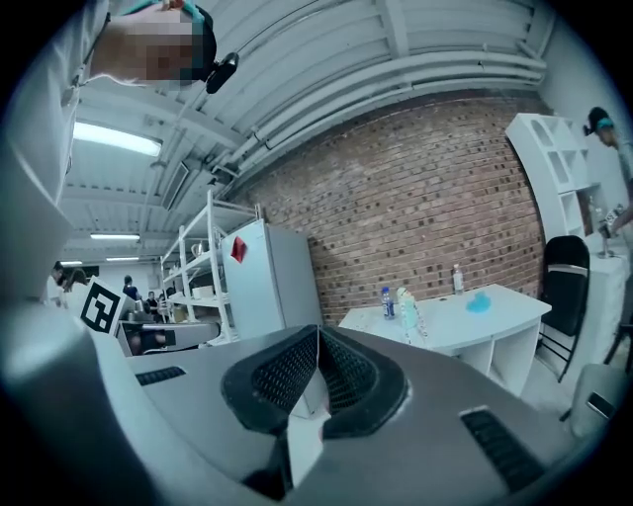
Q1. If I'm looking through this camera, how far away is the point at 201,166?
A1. Roughly 153.1 cm from the viewpoint.

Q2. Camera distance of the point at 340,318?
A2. 127.7 cm.

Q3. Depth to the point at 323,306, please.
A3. Estimated at 135.5 cm.

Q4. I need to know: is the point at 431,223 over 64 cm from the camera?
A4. Yes.

